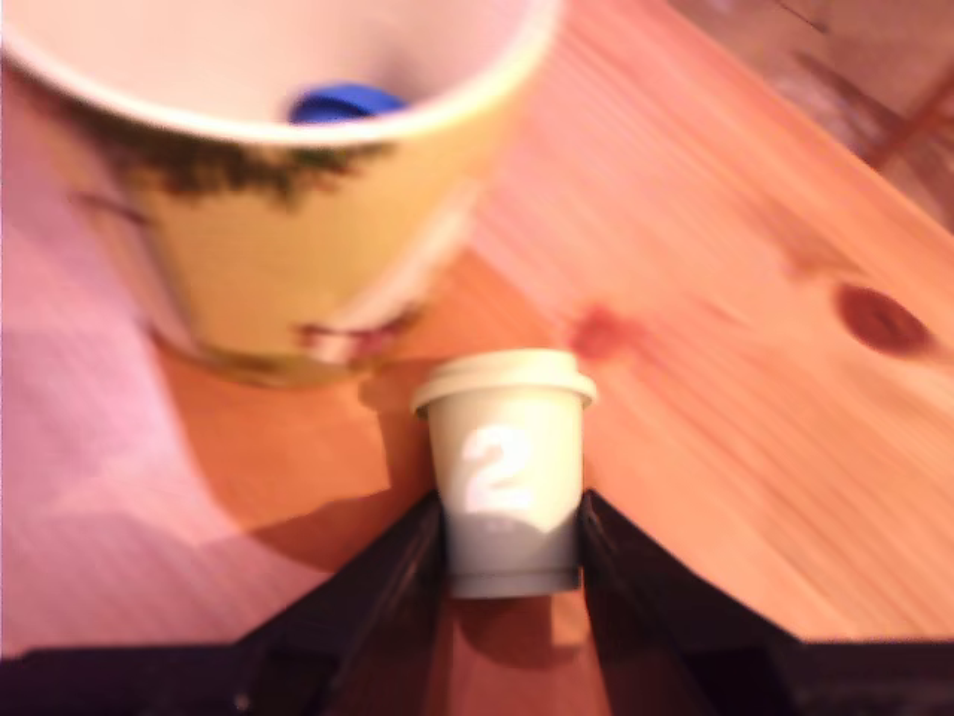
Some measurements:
How wide should I open the fingers to get around the cup at (501, 410)? Measure in inches. Answer: 1.0 inches
Determine the length of the cup at (501, 410). Measure in inches. Answer: 1.6 inches
Say the depth of the cup at (501, 410). Measure in inches. Answer: 4.5 inches
